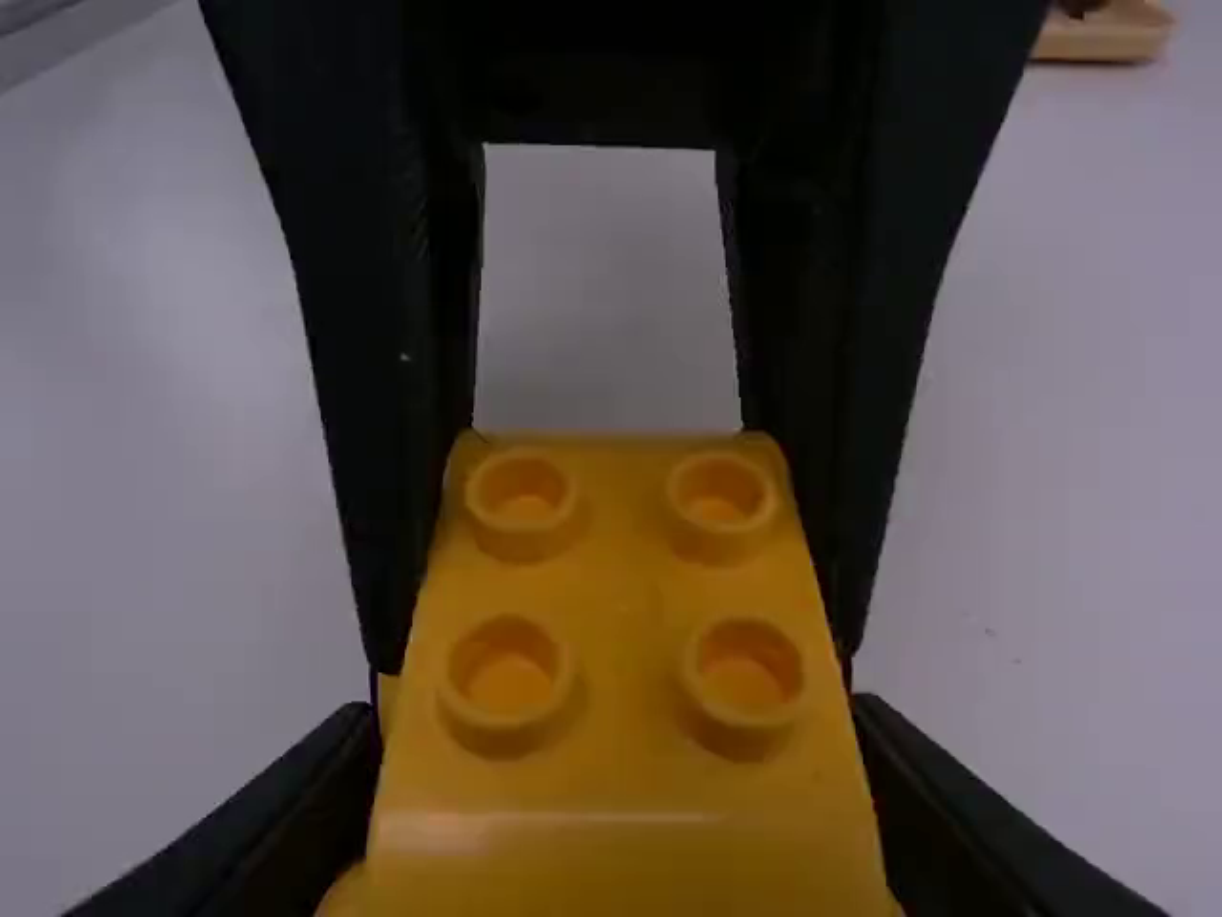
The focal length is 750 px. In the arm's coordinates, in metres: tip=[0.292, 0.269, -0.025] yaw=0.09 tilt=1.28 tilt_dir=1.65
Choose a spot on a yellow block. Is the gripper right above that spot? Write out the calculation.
Yellow block: at (621, 740)
Going straight down, the gripper lands at: (618, 742)
Error right in the picture ≈ -0.001 m
Error up in the picture ≈ -0.019 m
Picture right, in the arm's axes = (cos(yaw), sin(yaw)) = (cos(0.09), sin(0.09)) = (0.996, 0.090)
Picture up, in the arm's axes = (-sin(yaw), cos(yaw)) = (-0.090, 0.996)
Move = error right × picture right + error up × picture up = -0.001 × (0.996, 0.090) + (-0.019) × (-0.090, 0.996) = (0.001, -0.019) m
Goal = tip + move = (0.292, 0.269) + (0.001, -0.019) = (0.293, 0.250) m
Length of the move = √(0.001² + (-0.019)²) = 0.019 m
Lined up (within 0.02 m)? 0.019 < 0.02, so yes
